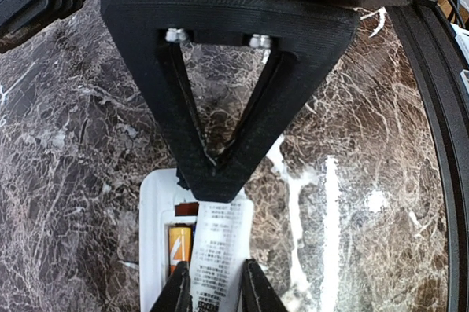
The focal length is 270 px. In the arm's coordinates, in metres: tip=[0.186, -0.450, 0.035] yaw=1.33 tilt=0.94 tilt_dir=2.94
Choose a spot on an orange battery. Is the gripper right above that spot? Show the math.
Orange battery: pixel (180, 235)
Where the gripper would land: (217, 271)
Offset right in the picture ≈ -0.016 m
Offset up in the picture ≈ 0.016 m
Picture right, in the arm's axes = (cos(yaw), sin(yaw)) = (cos(1.33), sin(1.33)) = (0.238, 0.971)
Picture up, in the arm's axes = (-sin(yaw), cos(yaw)) = (-0.971, 0.238)
Move = offset right * picture right + offset up * picture up = -0.016 * (0.238, 0.971) + 0.016 * (-0.971, 0.238) = (-0.019, -0.012) m
Target = tip + move = (0.186, -0.450) + (-0.019, -0.012) = (0.167, -0.462) m
Length of the move = sqrt((-0.019)^2 + (-0.012)^2) = 0.022 m
Lined up (within 0.02 m)? 0.022 >= 0.02, so no
